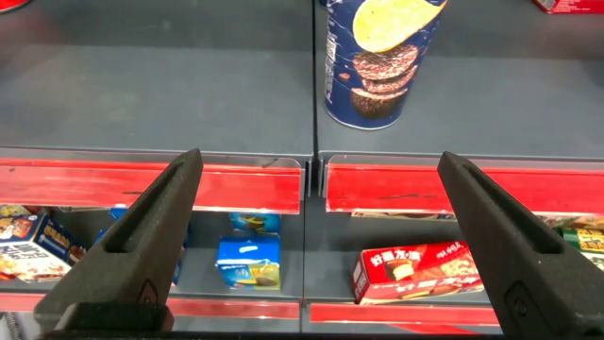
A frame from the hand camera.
Query: Can you tell whether the dark blue cracker box seen at x=248, y=259 is broader than 200 mm? Return a boolean.
Result: False
Query: Camera-wise, the dark blue cracker box seen at x=248, y=259 or the shelved can seen at x=380, y=29, which is closer? Answer in a sentence.
Result: That would be the shelved can.
Query: distance from camera to the red box seen at x=411, y=272? Tell me briefly.
Result: About 494 mm.
